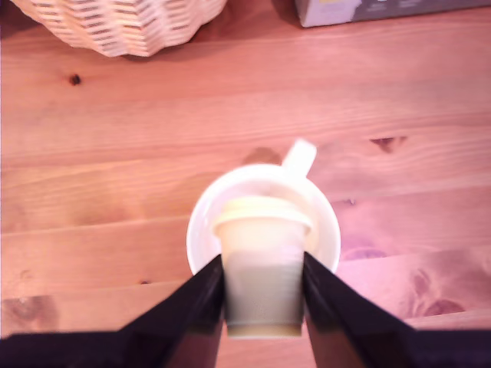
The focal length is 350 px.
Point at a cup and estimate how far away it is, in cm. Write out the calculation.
Pixel: (261, 231)
Opposite edges: (262, 196), (262, 337)
Size in the image = 337 - 196 = 141 px
Physical size ≈ 4.3 cm
Depth = focal length · physical size / size in the image = 350 · 4.3 / 141 = 10.7 cm
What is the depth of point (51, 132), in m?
0.274
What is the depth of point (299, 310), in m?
0.109
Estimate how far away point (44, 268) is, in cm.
25.9
